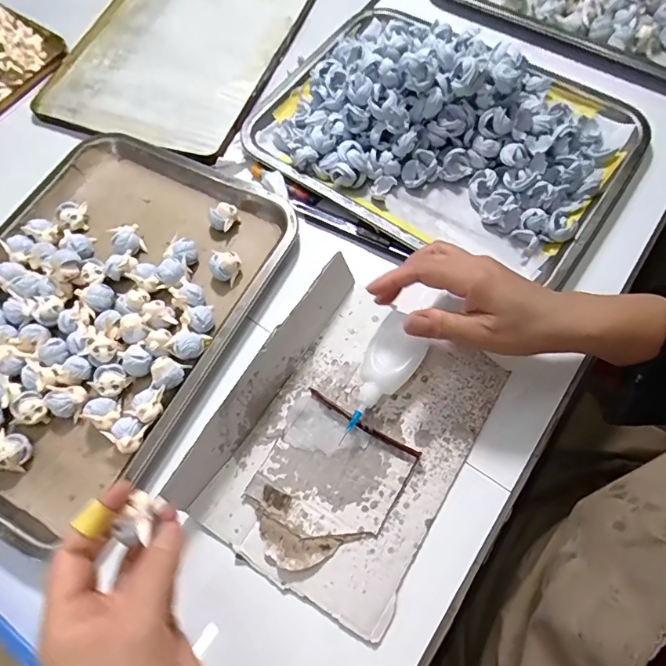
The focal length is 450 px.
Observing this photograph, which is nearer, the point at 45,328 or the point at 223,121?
the point at 45,328

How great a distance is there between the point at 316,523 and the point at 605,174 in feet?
1.276

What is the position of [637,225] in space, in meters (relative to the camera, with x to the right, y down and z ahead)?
(0.392, -0.138, 0.577)

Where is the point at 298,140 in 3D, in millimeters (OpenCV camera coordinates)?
(-33, -186, 444)

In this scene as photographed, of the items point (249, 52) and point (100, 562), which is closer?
point (100, 562)

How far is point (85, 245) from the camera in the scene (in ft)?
1.391

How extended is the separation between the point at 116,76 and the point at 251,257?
0.962 ft

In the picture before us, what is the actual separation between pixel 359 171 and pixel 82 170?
27.9cm

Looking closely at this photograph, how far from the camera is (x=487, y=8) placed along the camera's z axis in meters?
0.467

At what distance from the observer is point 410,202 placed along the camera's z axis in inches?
17.14

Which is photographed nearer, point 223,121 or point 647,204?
point 223,121

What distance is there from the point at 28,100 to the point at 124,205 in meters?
0.180

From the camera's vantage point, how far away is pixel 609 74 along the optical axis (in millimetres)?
438

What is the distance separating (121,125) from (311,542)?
0.460 metres

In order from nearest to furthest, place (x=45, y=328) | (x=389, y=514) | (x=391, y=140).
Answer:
(x=389, y=514), (x=45, y=328), (x=391, y=140)

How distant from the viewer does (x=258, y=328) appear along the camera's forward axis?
0.402m

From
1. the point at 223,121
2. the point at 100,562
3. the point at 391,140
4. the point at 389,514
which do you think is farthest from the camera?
the point at 223,121

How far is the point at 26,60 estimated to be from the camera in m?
0.535

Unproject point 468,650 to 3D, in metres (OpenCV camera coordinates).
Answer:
(0.113, 0.263, 0.370)

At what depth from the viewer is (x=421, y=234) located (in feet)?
1.367

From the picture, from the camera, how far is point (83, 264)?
40.6 cm

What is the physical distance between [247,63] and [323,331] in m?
0.333

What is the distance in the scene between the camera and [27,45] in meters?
0.541
